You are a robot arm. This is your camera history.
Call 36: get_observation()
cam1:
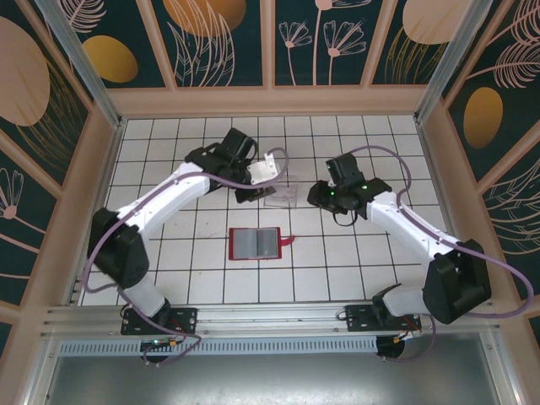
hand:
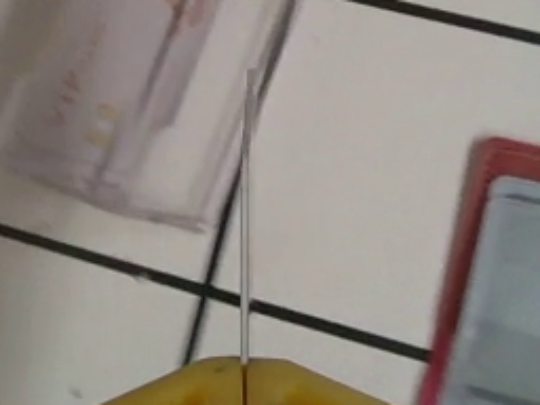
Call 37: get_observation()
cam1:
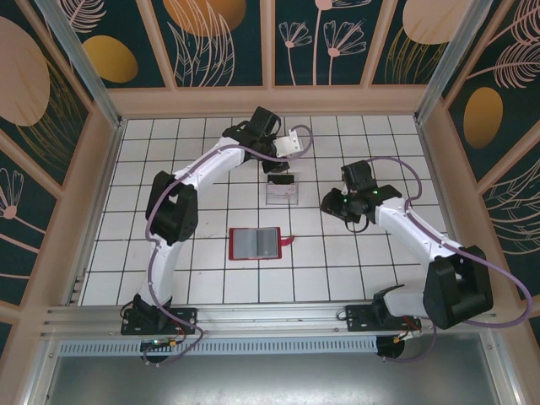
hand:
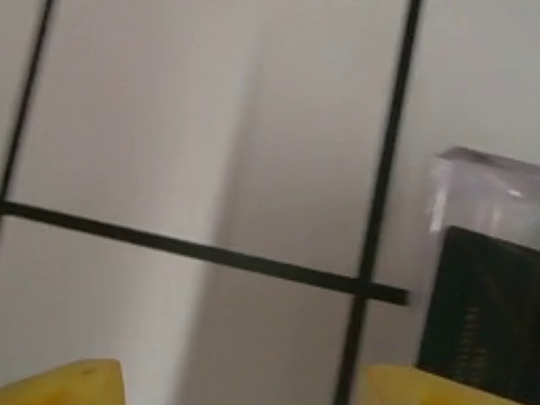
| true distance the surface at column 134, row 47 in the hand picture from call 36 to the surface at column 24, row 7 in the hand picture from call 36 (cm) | 5.4 |
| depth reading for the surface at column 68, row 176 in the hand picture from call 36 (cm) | 23.0 |
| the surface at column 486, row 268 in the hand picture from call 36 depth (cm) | 24.7 |
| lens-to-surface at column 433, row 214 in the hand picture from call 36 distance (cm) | 25.4 |
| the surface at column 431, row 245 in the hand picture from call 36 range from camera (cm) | 25.4 |
